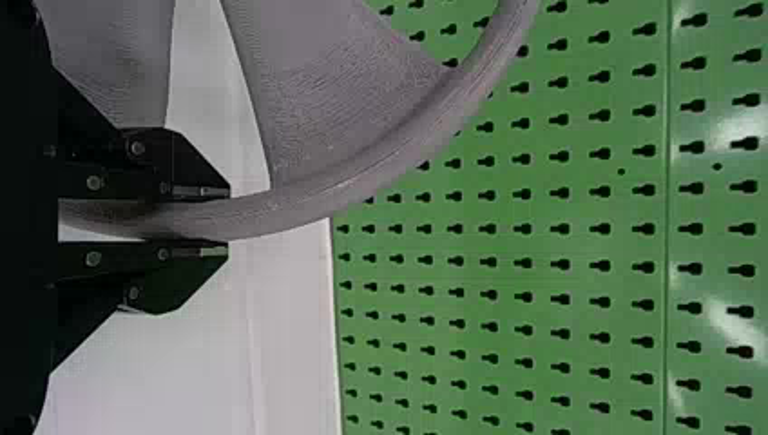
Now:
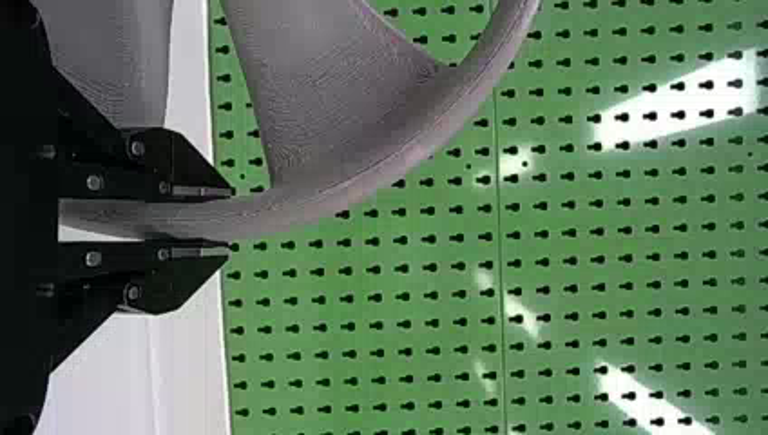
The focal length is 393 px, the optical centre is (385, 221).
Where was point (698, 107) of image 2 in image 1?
out of view
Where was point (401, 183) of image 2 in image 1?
[526, 193]
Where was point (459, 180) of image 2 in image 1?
[607, 189]
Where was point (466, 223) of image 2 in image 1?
[615, 248]
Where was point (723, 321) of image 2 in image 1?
out of view
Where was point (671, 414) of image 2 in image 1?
out of view
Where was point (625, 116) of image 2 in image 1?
out of view
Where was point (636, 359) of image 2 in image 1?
out of view
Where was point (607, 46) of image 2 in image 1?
out of view
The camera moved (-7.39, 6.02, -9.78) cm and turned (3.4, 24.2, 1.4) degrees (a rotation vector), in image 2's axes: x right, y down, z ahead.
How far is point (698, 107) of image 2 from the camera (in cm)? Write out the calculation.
Match in image 1: out of view, so can't triangulate
Estimated depth ≈ 68.0 cm
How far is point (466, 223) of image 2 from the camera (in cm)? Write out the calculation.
Match in image 1: (615, 248)
Lens distortion: small
With the camera's turn undone = (615, 248) rotated by (-3.4, -24.2, -1.4) degrees = (429, 264)
Shift in y = 264 - 223 = 41 px
Pixels from centre = 264 - 221 = 43 px
Depth = (focal length × move down - pixels from centre × move ahead) / shift = (393 × 6.02 - 43 × (-9.78)) / 41 = (2365.86 - (-420.54)) / 41 = 2786.4 / 41 = 68.0 cm
